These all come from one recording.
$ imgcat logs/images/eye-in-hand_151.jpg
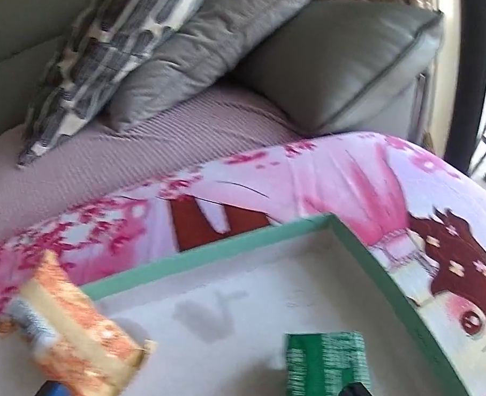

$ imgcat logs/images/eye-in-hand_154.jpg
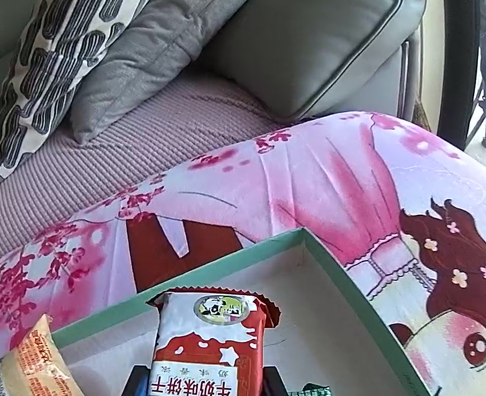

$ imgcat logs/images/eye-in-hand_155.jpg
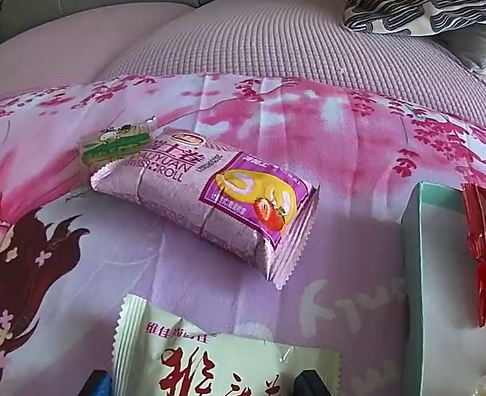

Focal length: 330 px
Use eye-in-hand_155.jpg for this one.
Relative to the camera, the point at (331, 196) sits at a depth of 18.7cm.
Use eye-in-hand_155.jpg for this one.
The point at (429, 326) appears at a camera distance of 12.6cm.
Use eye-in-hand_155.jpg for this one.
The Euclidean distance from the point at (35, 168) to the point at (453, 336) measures 29.2cm.
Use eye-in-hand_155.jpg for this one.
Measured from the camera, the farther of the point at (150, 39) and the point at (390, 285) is the point at (150, 39).
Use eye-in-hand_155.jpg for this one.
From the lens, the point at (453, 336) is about 12.2cm away.
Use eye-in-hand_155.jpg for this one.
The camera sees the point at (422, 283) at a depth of 11.2cm.
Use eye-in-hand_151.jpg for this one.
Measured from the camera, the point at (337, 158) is 35.1cm away.
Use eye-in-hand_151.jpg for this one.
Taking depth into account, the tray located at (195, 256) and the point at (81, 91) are 34.1cm apart.
